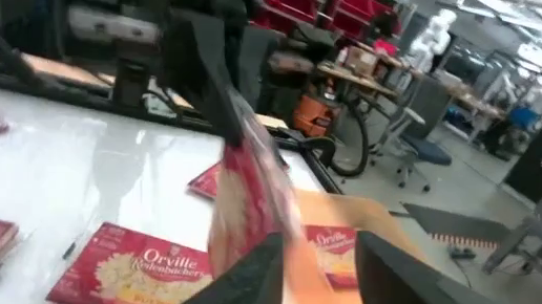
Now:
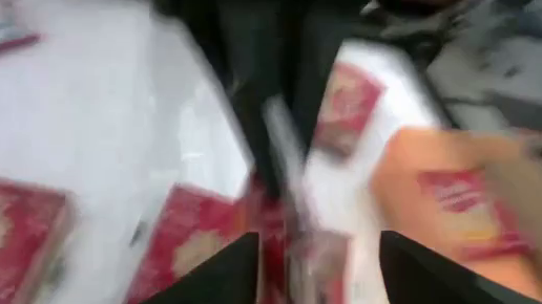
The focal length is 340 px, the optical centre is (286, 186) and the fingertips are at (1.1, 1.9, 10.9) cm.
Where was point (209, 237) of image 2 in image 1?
[127, 256]
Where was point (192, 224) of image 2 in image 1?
[115, 248]
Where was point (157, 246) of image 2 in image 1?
[84, 260]
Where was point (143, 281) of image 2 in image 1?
[67, 282]
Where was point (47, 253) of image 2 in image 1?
out of view
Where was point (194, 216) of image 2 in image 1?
[117, 243]
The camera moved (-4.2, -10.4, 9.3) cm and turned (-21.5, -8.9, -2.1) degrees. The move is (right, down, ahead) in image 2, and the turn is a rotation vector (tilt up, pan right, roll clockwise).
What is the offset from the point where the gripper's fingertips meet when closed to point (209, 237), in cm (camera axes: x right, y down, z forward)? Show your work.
Match in image 1: (127, 256)
Lens distortion: small
Corrected for the turn = (127, 256) rotated by (21.5, 8.9, 2.1) degrees = (188, 122)
Shift in y = 122 - 237 = -115 px
Pixels from centre = 122 - 186 = -64 px
Depth = (focal length * move down - pixels from centre * move ahead) / shift = (340 * (-10.4) - (-64) * 9.3) / (-115) = (-3536 - (-595.2)) / (-115) = -2940.8 / (-115) = 25.6 cm
Right of the camera = (x - centre x) * depth / focal length = (209 - 286) * 25.6 / 340 = -5.8 cm
Down from the camera = (y - centre y) * depth / focal length = (237 - 186) * 25.6 / 340 = 3.8 cm
Offset = (right, down, depth) - fingertips = (-5.8, 3.8, 25.6) - (1.1, 1.9, 10.9) = (-6.9, 1.9, 14.7) cm
Would closing now pinch that exact spot? no
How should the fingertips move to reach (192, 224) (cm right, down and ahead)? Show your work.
Match in image 1: (115, 248)
Lens distortion: small
Corrected for the turn = (115, 248) rotated by (21.5, 8.9, 2.1) degrees = (177, 114)
Shift in y = 114 - 224 = -110 px
Pixels from centre = 114 - 186 = -72 px
Depth = (focal length * move down - pixels from centre * move ahead) / shift = (340 * (-10.4) - (-72) * 9.3) / (-110) = (-3536 - (-669.6)) / (-110) = -2866.4 / (-110) = 26.1 cm
Right of the camera = (x - centre x) * depth / focal length = (192 - 286) * 26.1 / 340 = -7.2 cm
Down from the camera = (y - centre y) * depth / focal length = (224 - 186) * 26.1 / 340 = 2.9 cm
Offset = (right, down, depth) - fingertips = (-7.2, 2.9, 26.1) - (1.1, 1.9, 10.9) = (-8.3, 1.0, 15.2) cm
Would closing now pinch that exact spot? no
